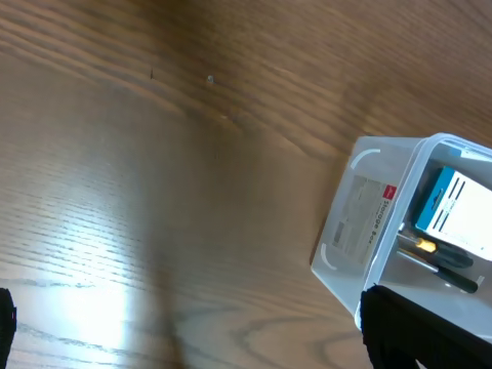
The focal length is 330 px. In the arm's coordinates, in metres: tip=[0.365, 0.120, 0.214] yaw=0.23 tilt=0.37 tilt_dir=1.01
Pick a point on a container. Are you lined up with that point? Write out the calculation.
Container: pixel (392, 163)
Where the gripper would land: (137, 173)
Gap right in the image ≈ 0.222 m
Gap up in the image ≈ 0.014 m
Image right, in the arm's axes = (cos(yaw), sin(yaw)) = (cos(0.23), sin(0.23)) = (0.974, 0.228)
Image up, in the arm's axes = (-sin(yaw), cos(yaw)) = (-0.228, 0.974)
Move = gap right · image right + gap up · image up = 0.222 · (0.974, 0.228) + 0.014 · (-0.228, 0.974) = (0.213, 0.064) m
Target = tip + move = (0.365, 0.120) + (0.213, 0.064) = (0.578, 0.184) m
Length of the move = √(0.213² + 0.064²) = 0.222 m
Lined up (within 0.02 m)? 0.222 ≥ 0.02, so no
